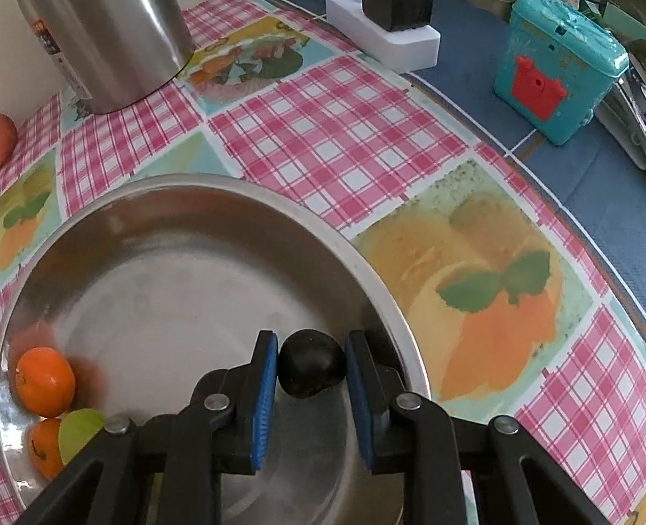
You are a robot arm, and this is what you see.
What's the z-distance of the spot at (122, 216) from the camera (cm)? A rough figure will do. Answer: 15 centimeters
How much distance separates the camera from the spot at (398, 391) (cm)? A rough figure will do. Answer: 9 centimeters
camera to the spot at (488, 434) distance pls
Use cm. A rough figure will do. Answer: 7 centimeters
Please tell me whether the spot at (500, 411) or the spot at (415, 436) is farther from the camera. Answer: The spot at (500, 411)
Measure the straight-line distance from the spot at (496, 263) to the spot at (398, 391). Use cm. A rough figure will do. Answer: 10 centimeters
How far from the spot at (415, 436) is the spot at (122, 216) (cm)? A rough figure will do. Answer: 17 centimeters
